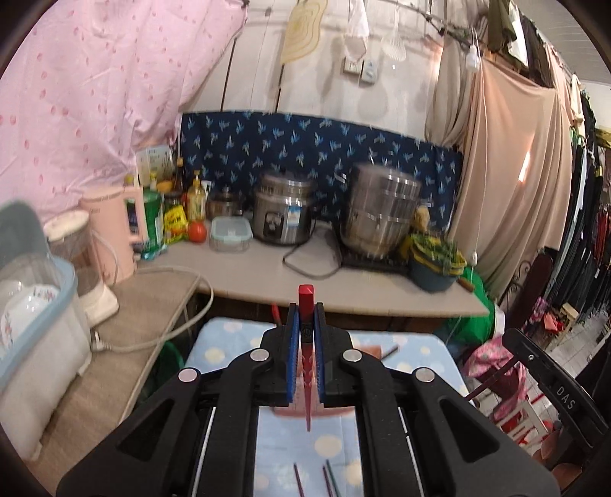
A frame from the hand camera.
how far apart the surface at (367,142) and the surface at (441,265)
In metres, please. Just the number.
0.641
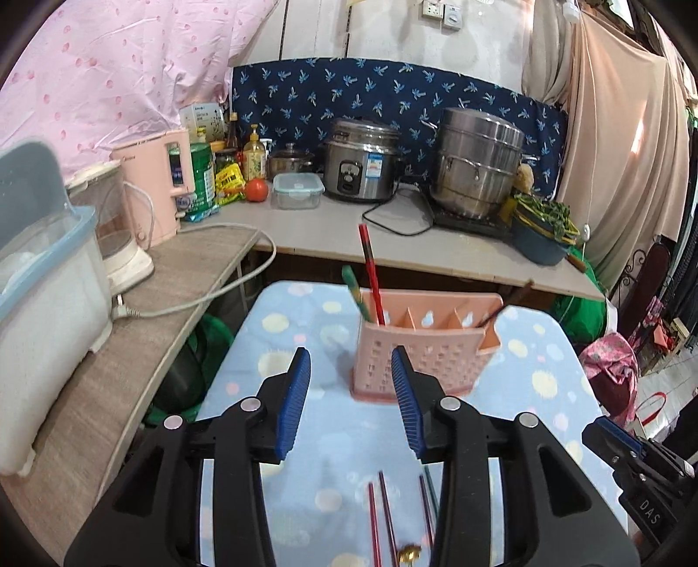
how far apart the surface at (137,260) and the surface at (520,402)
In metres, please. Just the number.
0.717
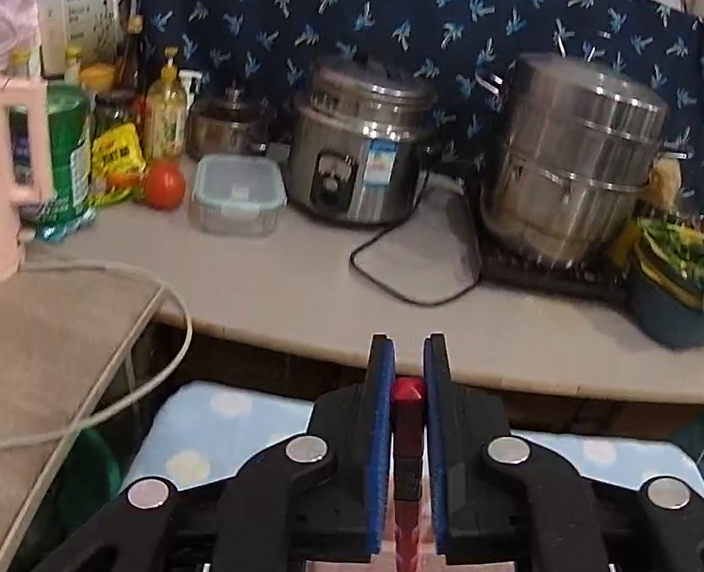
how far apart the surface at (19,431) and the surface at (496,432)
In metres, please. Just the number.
0.478
